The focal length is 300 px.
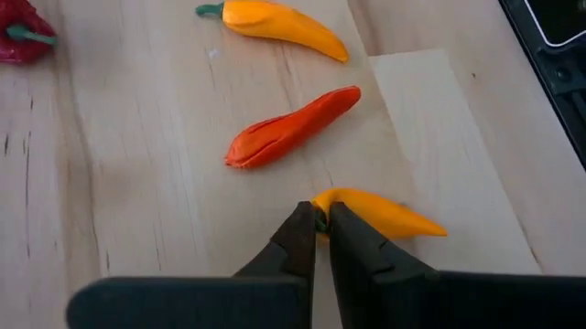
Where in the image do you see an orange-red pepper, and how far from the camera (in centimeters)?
[292, 138], 11.2 centimeters

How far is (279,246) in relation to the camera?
70 millimetres

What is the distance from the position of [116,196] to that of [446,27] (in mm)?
172

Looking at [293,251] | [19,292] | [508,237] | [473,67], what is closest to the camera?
[293,251]

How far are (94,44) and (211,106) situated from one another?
0.05 m

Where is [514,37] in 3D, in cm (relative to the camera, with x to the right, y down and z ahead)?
(12.0, -7.1, 16.1)

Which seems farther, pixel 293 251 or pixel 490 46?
pixel 490 46

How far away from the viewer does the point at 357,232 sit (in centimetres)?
7.9

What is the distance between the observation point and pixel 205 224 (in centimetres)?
10.7

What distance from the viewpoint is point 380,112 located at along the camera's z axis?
0.13m

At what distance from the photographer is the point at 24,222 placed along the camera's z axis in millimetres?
97

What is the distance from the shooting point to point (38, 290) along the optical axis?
9.3 cm

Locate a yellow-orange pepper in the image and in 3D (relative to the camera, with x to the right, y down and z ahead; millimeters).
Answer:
[380,213], at (32, 18, 112)

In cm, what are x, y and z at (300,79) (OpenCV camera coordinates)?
(0.3, -3.8, 12.9)

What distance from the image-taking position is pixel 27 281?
0.305ft

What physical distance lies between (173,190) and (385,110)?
0.10 metres

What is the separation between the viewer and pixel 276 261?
6.3 cm

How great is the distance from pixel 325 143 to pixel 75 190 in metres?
0.09

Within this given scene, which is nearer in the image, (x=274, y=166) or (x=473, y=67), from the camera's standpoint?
(x=274, y=166)
